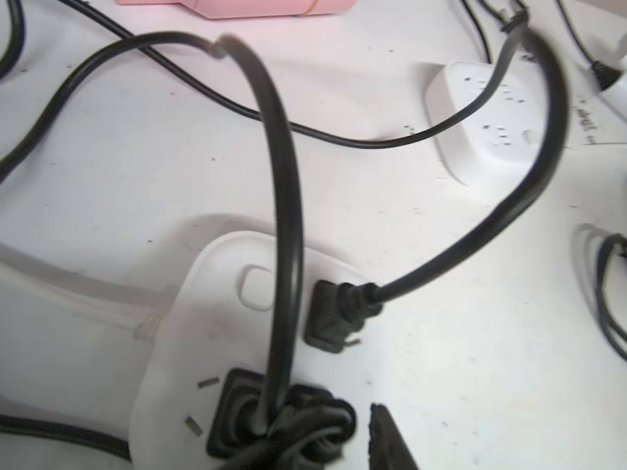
Prompt: Suppose the black plug @ (340, 306) leans over sideways onto the white power strip @ (488, 149). Which side of the black plug @ (340, 306) should be propped, right or left, camera's view?
Response: Right.

Prompt: Reading the picture like a line of English text, which of the black plug @ (340, 306) or the white power strip @ (488, 149) would you reach last?
Response: The white power strip.

Prompt: A list sorted from nearest to farthest from the camera puts the black plug @ (340, 306) before the white power strip @ (488, 149). Is that order wrong or correct?
Response: Correct.

